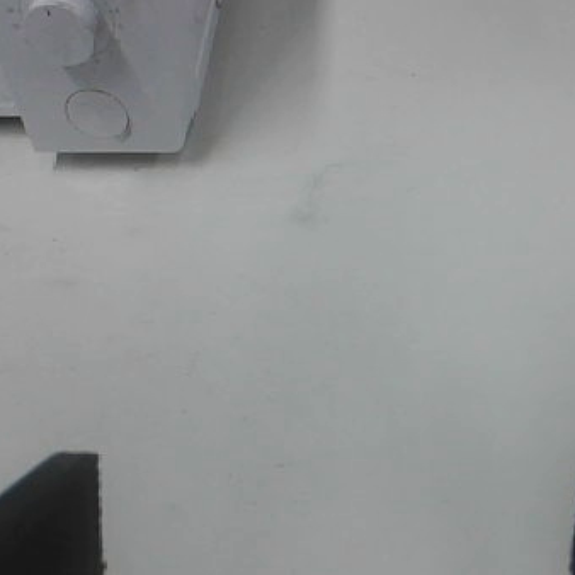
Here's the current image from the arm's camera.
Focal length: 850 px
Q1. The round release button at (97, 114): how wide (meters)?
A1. 0.036 m

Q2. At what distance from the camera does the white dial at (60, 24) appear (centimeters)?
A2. 43.7 cm

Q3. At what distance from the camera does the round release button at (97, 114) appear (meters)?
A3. 0.501 m

